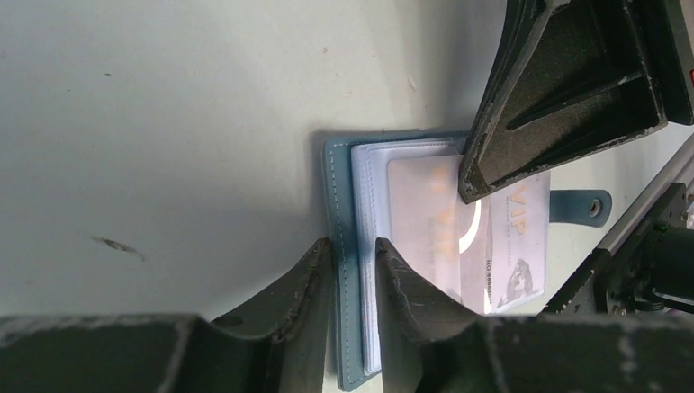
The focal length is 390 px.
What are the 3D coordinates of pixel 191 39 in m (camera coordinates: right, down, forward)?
(-0.047, -0.048, 0.118)

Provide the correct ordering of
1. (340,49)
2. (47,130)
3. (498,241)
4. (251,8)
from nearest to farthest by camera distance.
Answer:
(47,130)
(251,8)
(340,49)
(498,241)

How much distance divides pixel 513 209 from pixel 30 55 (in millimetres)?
201

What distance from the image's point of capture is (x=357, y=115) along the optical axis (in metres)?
0.157

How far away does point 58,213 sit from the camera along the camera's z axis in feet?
0.340

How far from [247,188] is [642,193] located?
38.6 centimetres

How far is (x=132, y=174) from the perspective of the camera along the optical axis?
11.3cm

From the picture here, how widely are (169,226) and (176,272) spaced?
0.015m

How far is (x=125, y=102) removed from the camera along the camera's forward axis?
11.0cm

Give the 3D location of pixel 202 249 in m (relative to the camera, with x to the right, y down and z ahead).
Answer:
(-0.047, 0.017, 0.126)

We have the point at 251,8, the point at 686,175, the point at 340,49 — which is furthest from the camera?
the point at 686,175

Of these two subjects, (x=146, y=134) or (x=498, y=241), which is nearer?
(x=146, y=134)

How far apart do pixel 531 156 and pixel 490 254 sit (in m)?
0.057

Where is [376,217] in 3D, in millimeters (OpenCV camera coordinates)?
(12, 8, 156)

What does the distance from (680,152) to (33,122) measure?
0.552m

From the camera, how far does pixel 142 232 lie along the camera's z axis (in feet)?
0.379

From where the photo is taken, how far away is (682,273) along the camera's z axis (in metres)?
0.312

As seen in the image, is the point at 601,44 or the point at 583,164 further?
the point at 583,164

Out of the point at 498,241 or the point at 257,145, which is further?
the point at 498,241

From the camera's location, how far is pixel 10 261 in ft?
0.325

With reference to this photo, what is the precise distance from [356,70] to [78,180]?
10.2 cm

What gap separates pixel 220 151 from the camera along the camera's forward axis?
0.415 ft

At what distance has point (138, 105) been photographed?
11.2cm
